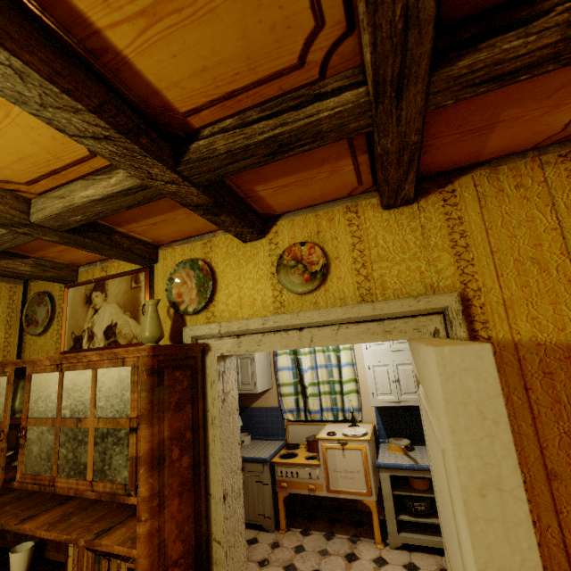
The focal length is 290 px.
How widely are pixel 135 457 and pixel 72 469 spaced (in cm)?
43

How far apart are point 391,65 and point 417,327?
41.1 inches

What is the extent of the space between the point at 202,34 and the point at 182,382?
4.79 ft

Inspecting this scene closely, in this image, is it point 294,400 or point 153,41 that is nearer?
point 153,41

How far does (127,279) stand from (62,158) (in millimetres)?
1147

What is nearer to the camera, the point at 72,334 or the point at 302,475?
the point at 72,334

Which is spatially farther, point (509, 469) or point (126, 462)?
point (126, 462)

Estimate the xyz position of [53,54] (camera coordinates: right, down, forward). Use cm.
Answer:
(-56, -55, 68)

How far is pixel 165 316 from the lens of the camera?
1941 mm

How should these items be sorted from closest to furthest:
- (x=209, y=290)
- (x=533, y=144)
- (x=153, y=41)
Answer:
(x=153, y=41) < (x=533, y=144) < (x=209, y=290)

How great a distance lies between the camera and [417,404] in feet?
10.5

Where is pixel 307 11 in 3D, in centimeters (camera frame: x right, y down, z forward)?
(5, -66, 69)

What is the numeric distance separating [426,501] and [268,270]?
10.4 feet

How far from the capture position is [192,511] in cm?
147

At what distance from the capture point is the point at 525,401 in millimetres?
1189

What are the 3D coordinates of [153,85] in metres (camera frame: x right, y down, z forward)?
(-0.39, -0.59, 0.84)

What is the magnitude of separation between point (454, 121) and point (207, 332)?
5.14ft

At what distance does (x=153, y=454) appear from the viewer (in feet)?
4.26

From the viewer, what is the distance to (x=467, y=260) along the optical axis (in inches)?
53.0

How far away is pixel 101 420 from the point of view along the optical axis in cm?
140

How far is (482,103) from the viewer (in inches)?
40.2

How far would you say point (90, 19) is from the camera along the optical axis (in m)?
0.66

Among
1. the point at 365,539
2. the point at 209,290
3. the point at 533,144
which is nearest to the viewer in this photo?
the point at 533,144
